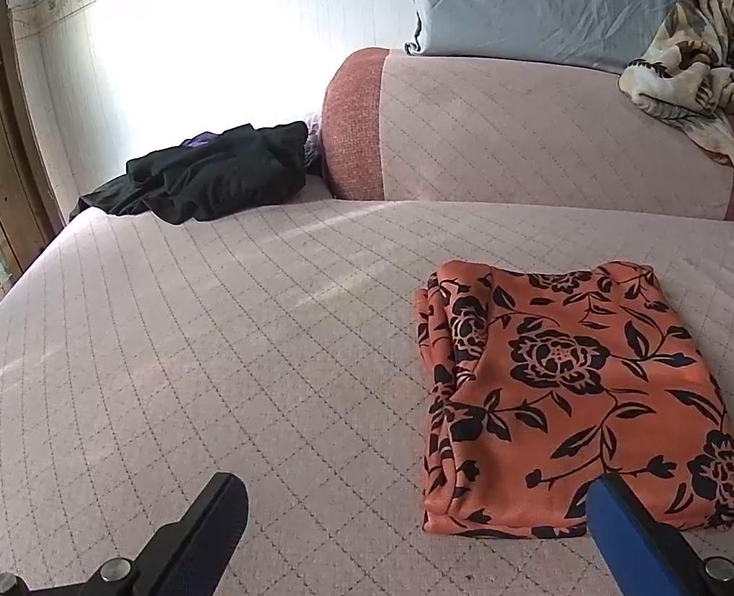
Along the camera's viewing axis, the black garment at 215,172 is 695 mm out.
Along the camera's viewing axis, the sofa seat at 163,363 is 426 mm out.
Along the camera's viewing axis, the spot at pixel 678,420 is 257 mm out.
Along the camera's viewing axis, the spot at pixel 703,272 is 500 mm out.
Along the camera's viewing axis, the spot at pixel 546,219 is 642 mm out.
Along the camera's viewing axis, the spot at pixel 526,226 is 628 mm out.
